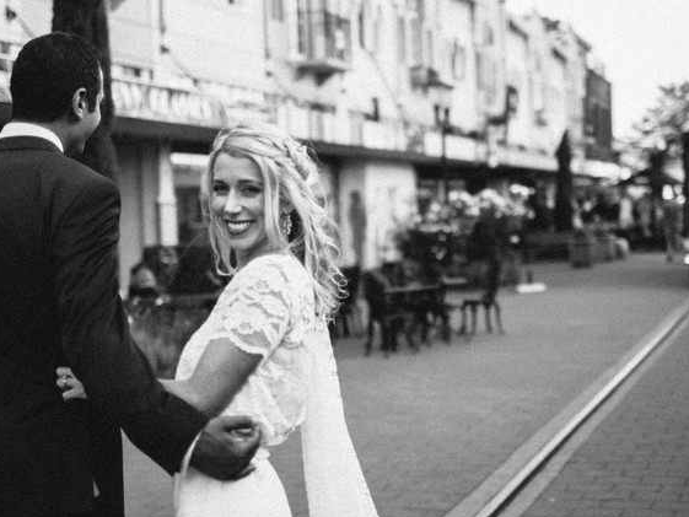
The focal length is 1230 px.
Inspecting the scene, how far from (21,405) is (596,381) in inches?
378

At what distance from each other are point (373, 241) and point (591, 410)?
66.0 feet

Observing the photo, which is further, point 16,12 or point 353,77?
point 353,77

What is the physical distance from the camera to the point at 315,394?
299cm

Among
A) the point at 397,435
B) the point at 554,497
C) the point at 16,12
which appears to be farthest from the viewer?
the point at 16,12

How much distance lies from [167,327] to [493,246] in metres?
11.4

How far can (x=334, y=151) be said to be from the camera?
2688 cm

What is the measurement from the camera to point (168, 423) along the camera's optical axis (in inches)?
98.0

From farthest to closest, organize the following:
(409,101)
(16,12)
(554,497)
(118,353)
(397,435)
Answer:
(409,101)
(16,12)
(397,435)
(554,497)
(118,353)

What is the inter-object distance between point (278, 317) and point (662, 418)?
7.30 m

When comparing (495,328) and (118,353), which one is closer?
(118,353)

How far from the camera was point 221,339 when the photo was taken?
269 cm

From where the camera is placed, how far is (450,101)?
34200 millimetres

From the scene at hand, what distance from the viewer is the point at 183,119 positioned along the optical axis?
17062 millimetres

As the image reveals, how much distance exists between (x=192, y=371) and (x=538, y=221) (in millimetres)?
40145

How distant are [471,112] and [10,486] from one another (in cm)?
3854

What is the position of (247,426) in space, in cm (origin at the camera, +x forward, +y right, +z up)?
(262, -21, -36)

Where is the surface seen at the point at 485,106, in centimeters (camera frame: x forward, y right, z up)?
(4235, 485, 523)

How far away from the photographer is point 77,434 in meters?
2.63

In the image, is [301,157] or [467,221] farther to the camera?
[467,221]

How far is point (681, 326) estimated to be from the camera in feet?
56.6

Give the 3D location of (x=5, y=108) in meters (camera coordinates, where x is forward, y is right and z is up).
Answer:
(14.17, -3.86, 1.70)

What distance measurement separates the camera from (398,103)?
32015 millimetres
